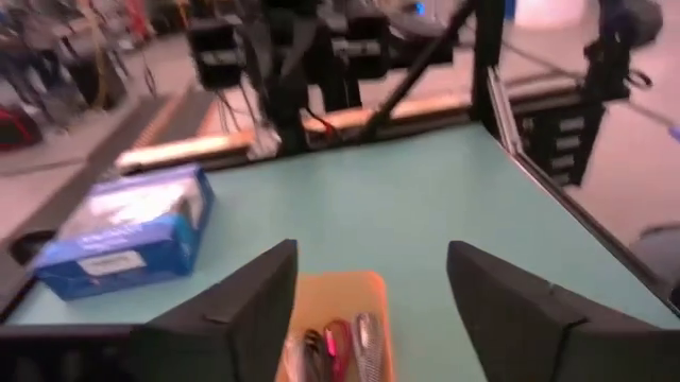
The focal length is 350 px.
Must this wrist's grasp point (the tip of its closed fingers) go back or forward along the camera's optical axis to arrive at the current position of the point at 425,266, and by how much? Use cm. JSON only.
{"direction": "forward", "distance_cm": 31.1}

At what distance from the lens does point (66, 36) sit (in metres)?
3.579

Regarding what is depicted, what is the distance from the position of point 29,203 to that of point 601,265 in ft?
9.984

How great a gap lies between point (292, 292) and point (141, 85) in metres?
4.647

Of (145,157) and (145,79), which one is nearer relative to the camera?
(145,157)

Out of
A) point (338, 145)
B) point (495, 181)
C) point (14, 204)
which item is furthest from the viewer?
point (14, 204)

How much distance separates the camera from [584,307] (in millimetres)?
65

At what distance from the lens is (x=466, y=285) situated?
0.092 m

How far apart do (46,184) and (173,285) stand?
2786mm

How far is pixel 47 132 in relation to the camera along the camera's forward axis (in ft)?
10.873

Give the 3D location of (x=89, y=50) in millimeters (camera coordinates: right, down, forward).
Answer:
(-2625, -1491, 3522)

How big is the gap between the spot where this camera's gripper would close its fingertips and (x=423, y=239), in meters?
0.364

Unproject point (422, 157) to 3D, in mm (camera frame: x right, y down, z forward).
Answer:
(141, -65, 613)

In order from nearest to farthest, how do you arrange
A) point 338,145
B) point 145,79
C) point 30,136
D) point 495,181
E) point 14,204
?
point 495,181 < point 338,145 < point 14,204 < point 30,136 < point 145,79

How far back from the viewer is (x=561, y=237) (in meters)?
0.424

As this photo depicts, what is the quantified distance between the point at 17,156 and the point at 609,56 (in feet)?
13.226

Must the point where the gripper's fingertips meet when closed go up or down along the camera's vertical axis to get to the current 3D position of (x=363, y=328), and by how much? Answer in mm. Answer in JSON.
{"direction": "down", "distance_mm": 118}

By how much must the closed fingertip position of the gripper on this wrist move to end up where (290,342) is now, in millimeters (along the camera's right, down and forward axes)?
(-63, 131, 238)

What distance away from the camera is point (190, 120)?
9.710 ft

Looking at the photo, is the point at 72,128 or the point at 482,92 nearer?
the point at 482,92

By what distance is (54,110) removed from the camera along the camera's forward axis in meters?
3.468

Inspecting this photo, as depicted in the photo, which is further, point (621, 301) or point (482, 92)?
point (482, 92)

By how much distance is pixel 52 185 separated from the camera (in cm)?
242.6

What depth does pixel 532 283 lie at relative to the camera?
0.245 ft

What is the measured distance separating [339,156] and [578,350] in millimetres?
614

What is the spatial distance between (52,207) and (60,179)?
0.409 metres

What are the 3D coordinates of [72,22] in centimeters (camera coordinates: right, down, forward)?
(-293.9, -186.5, 369.8)
